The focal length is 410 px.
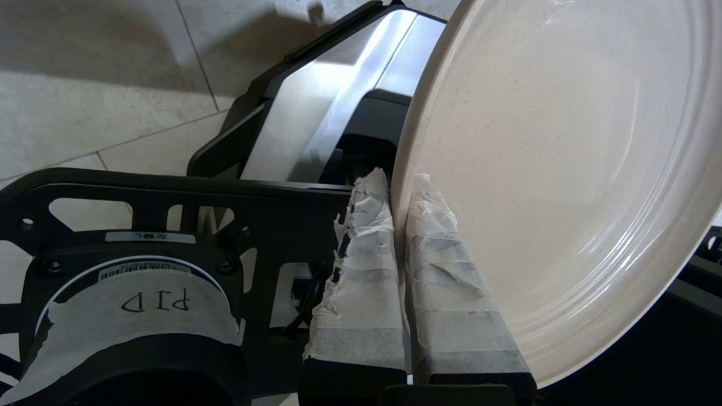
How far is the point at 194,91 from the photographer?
617mm

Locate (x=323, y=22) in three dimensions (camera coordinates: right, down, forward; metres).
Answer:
(-0.061, -0.293, 0.661)

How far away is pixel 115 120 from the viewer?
1.930ft

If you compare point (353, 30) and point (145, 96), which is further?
point (145, 96)

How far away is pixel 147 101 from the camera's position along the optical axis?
23.40 inches

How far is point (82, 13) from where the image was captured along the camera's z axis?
1.705 feet

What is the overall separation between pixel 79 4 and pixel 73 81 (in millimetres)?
99

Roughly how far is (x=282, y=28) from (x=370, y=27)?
0.26m

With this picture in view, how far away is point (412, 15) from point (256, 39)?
0.28 m

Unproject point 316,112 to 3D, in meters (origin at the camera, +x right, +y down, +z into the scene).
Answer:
(-0.050, -0.100, 0.453)

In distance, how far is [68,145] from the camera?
1.891 feet

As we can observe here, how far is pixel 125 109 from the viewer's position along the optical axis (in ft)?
1.93

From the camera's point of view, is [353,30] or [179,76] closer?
[353,30]

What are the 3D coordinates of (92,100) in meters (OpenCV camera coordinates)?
(-0.377, -0.144, 0.566)

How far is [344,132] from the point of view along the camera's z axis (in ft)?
1.57

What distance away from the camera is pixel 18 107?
20.99 inches

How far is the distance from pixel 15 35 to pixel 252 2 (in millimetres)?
300

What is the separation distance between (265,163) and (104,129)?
303 mm

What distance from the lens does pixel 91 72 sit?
1.807 feet

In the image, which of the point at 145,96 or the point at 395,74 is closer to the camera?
the point at 395,74

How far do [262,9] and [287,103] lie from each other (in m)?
0.26
